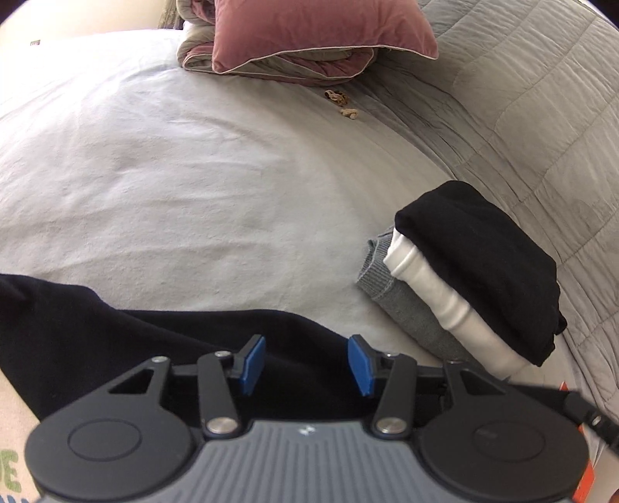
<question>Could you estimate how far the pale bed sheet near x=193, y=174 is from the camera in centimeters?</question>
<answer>I'd estimate 26.7cm.</answer>
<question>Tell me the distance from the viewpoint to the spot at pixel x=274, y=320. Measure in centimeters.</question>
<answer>Approximately 19.7cm.</answer>
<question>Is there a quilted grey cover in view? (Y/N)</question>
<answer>Y</answer>
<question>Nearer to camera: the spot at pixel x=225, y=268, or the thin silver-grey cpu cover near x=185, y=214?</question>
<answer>I don't see any thin silver-grey cpu cover in this image.</answer>
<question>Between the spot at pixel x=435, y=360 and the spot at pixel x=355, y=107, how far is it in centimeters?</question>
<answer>The distance is about 56.9cm.</answer>
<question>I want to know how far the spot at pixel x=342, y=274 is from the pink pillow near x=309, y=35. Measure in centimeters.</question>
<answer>They're about 39.7cm apart.</answer>
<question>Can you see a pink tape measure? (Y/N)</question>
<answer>N</answer>
